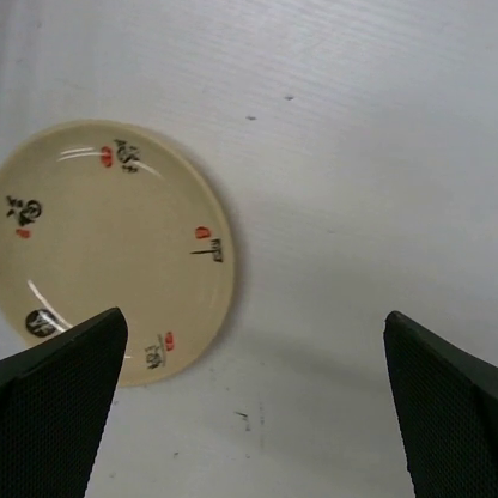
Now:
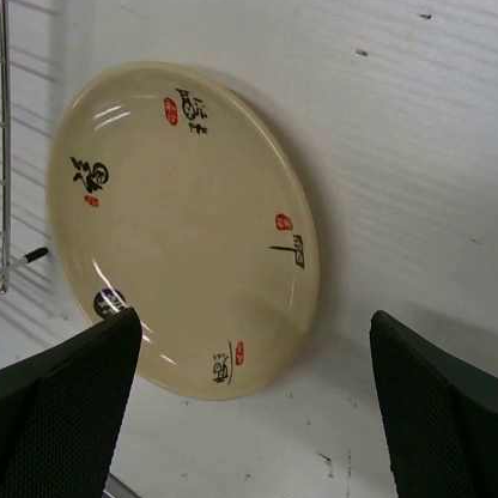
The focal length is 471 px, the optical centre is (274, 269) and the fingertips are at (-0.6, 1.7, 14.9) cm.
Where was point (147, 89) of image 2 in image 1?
[87, 140]
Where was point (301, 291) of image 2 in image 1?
[221, 281]
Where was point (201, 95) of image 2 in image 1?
[137, 143]
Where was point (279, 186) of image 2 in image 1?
[199, 205]
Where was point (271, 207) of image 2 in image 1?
[191, 223]
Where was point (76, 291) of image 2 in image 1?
[6, 315]
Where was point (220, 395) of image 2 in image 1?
[155, 378]
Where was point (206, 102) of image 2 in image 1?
[140, 148]
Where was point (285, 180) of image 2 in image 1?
[206, 200]
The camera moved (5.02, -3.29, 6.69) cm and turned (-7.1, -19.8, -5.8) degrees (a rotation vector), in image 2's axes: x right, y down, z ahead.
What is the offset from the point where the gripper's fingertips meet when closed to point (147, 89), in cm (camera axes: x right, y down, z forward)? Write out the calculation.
Match in image 1: (87, 140)
Lens distortion: small
Corrected for the turn = (87, 140) rotated by (7.1, 19.8, 5.8) degrees = (271, 76)
Disparity in x = 271 − 147 = 124 px
Pixels from centre = 271 − 274 = -3 px
Depth = (focal length × move right − pixels from centre × move ahead) ÷ disparity = (471 × 5.02 − (-3) × 6.69) ÷ 124 = (2364.42 − (-20.07)) ÷ 124 = 2384.49 ÷ 124 = 19.2 cm
Right of the camera = (x − centre x) × depth ÷ focal length = (147 − 274) × 19.2 ÷ 471 = -5.2 cm
Down from the camera = (y − centre y) × depth ÷ focal length = (89 − 269) × 19.2 ÷ 471 = -7.3 cm
Offset = (right, down, depth) − fingertips = (-5.2, -7.3, 19.2) − (-0.6, 1.7, 14.9) = (-4.6, -9.0, 4.3) cm
Between the fingers? no
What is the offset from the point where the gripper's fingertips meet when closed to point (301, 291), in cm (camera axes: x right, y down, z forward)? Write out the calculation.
Match in image 1: (221, 281)
Lens distortion: small
Corrected for the turn = (221, 281) rotated by (7.1, 19.8, 5.8) degrees = (388, 225)
Disparity in x = 388 − 301 = 87 px
Pixels from centre = 388 − 274 = 114 px
Depth = (focal length × move right − pixels from centre × move ahead) ÷ disparity = (471 × 5.02 − 114 × 6.69) ÷ 87 = (2364.42 − 762.66) ÷ 87 = 1601.76 ÷ 87 = 18.4 cm
Right of the camera = (x − centre x) × depth ÷ focal length = (301 − 274) × 18.4 ÷ 471 = 1.1 cm
Down from the camera = (y − centre y) × depth ÷ focal length = (291 − 269) × 18.4 ÷ 471 = 0.9 cm
Offset = (right, down, depth) − fingertips = (1.1, 0.9, 18.4) − (-0.6, 1.7, 14.9) = (1.7, -0.8, 3.5) cm
Between the fingers? no
